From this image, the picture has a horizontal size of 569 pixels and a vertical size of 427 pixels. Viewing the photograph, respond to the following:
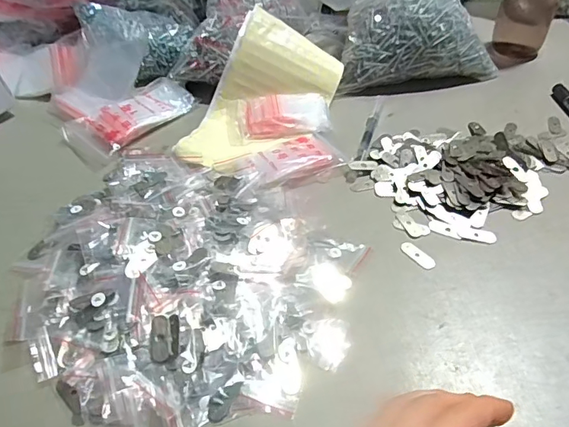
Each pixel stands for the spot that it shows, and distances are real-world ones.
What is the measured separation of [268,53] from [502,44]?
0.333m

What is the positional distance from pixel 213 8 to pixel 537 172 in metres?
0.416

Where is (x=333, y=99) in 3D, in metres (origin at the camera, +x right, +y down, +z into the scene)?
(0.060, -0.137, 0.558)

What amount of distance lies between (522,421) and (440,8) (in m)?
0.437

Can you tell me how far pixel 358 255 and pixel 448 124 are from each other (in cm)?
22.7

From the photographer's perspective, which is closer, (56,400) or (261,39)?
(56,400)

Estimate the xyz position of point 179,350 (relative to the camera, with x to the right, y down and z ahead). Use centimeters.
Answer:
(-7.3, 9.5, 32.7)

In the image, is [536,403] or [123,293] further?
[123,293]

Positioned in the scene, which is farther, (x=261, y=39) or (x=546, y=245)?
(x=261, y=39)

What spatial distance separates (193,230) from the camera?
0.392 m

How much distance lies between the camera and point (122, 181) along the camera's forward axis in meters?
0.447

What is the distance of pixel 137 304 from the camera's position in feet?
1.139

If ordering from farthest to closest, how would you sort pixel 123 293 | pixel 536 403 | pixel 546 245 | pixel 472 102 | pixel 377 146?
pixel 472 102 > pixel 377 146 > pixel 546 245 > pixel 123 293 > pixel 536 403

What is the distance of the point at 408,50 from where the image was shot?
53.9 cm

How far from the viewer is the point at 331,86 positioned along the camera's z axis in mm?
549

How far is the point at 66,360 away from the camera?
334mm

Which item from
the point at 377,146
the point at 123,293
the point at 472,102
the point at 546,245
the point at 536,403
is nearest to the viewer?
the point at 536,403

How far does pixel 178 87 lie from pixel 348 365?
1.284 ft

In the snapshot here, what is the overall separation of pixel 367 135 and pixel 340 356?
26.4 centimetres

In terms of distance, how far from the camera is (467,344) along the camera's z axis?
33.4cm

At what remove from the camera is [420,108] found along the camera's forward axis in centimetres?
54.3

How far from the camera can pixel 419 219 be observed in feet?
1.380

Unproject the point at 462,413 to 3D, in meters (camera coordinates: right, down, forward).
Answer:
(0.091, 0.102, 0.234)
